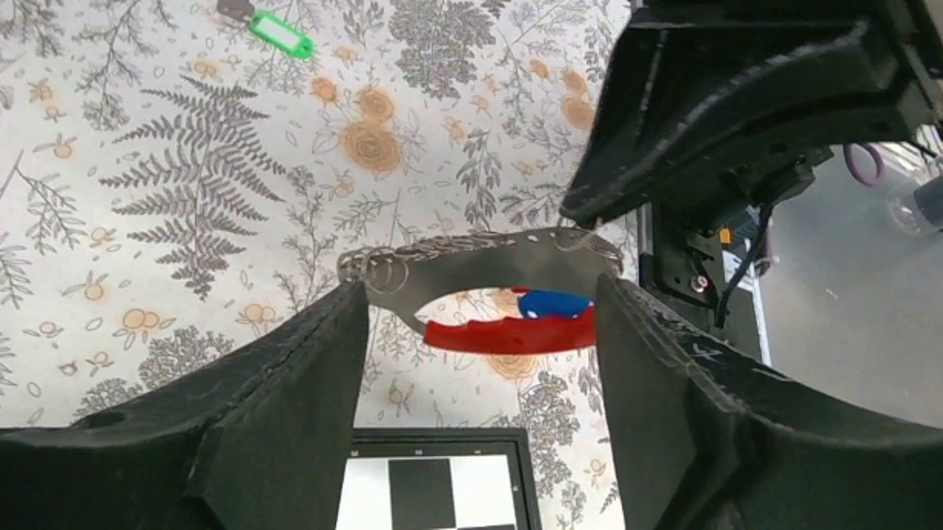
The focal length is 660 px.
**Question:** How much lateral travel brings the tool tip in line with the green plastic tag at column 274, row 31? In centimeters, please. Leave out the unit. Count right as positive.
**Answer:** -15.8

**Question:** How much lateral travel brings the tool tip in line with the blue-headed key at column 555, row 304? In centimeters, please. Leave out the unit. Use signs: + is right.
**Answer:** 2.9

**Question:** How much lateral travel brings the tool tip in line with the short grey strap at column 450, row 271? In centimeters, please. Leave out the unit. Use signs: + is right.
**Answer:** -1.3

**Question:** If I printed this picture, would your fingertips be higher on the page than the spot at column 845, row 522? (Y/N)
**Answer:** Y

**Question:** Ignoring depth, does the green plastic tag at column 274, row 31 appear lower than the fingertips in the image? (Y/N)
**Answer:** N

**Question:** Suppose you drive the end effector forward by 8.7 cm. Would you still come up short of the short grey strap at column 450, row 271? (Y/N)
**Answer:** N

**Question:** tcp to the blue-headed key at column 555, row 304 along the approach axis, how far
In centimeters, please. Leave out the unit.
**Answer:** 6.4

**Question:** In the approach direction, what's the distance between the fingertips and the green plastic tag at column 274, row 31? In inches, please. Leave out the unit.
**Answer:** 13.0

